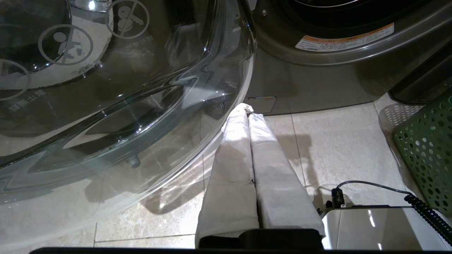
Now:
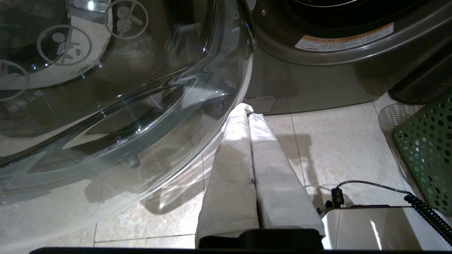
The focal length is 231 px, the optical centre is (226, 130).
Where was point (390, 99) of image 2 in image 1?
[390, 100]
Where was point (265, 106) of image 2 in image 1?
[265, 106]
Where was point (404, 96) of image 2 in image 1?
[405, 96]
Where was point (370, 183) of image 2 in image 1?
[371, 184]
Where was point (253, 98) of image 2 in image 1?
[253, 98]
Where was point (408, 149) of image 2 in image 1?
[408, 149]
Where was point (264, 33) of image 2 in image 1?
[265, 33]
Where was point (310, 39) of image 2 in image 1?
[311, 39]
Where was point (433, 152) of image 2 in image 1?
[434, 153]
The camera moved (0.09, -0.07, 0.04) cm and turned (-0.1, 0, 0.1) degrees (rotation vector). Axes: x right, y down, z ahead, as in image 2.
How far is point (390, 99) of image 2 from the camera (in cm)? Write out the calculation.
In image 1: (390, 100)
Lens distortion: small
With the camera's turn undone = (390, 100) rotated by (0.1, 0, -0.1) degrees = (390, 99)
Disparity in x = 390 - 390 = 0 px, too small to triangulate
Depth by eye ≈ 83.5 cm
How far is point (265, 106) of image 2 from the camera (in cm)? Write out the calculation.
In image 1: (265, 106)
Lens distortion: small
With the camera's turn undone = (265, 106) rotated by (0.1, 0, -0.1) degrees = (265, 106)
Disparity in x = 265 - 265 = 0 px, too small to triangulate
Depth by eye ≈ 71.7 cm
